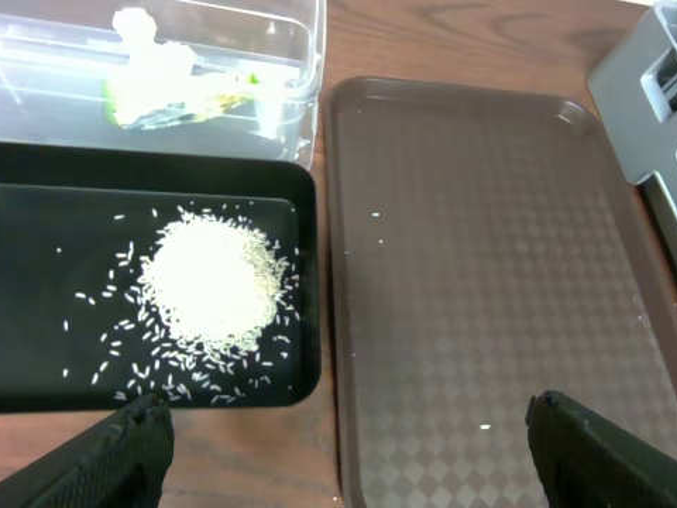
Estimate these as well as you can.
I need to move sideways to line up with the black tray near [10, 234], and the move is 0.246 m left.
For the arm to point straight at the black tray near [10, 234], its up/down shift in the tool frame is 0.061 m down.
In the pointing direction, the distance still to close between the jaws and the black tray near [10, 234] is 0.233 m.
